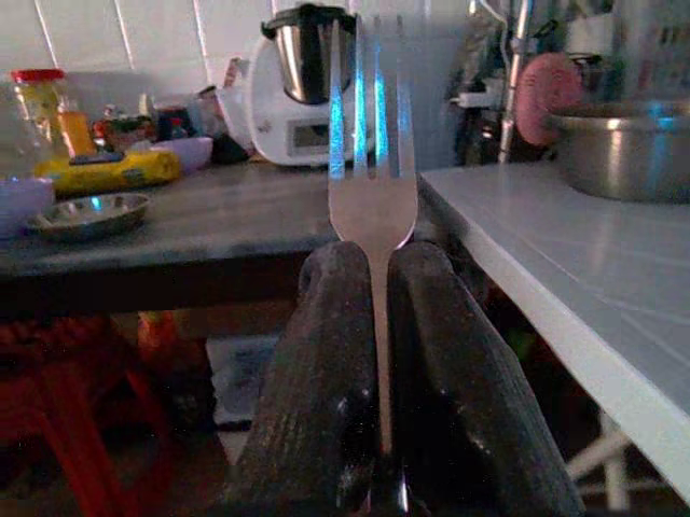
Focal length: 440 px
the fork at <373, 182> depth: 12 centimetres
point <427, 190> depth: 71 centimetres
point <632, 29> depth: 72 centimetres
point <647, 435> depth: 22 centimetres
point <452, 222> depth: 58 centimetres
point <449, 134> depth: 108 centimetres
